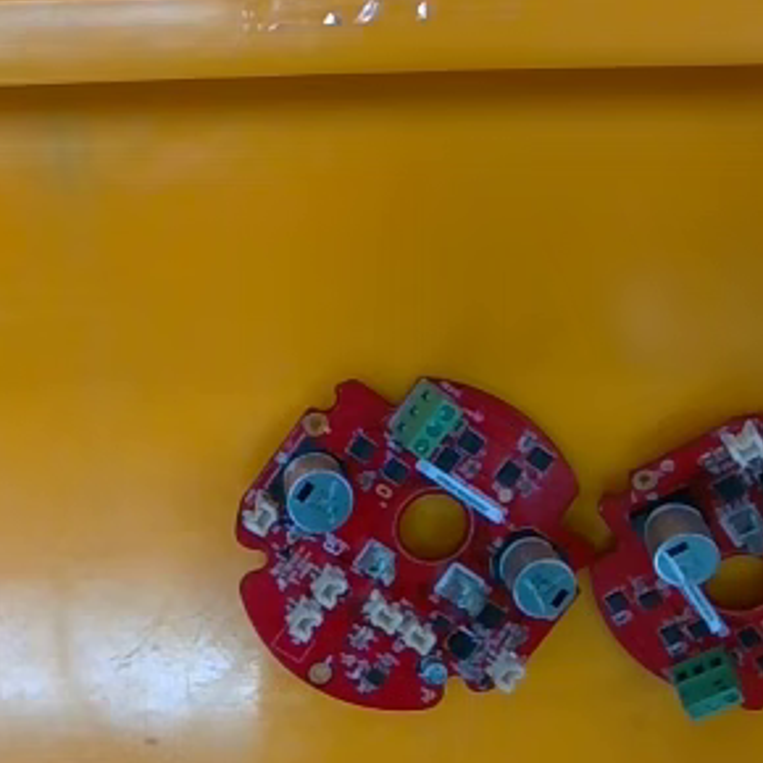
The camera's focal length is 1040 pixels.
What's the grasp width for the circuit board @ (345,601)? 8.5 centimeters
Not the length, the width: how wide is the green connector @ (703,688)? 1.7 centimeters
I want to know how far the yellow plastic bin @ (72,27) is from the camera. 17.4 centimeters
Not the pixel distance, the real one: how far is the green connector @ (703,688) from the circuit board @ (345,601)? 10.5 centimeters
